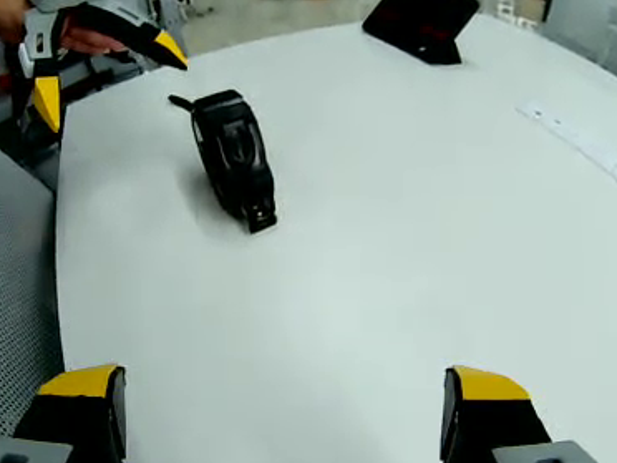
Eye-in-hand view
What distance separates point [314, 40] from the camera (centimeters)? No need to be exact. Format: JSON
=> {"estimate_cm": 58}
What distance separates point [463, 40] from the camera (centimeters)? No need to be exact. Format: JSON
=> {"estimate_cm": 57}
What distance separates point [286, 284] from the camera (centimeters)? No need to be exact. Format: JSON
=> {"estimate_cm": 24}
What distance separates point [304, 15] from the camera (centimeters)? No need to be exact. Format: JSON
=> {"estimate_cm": 285}
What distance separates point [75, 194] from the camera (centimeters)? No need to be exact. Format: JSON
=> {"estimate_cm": 32}
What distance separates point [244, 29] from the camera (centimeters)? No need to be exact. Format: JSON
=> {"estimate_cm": 266}
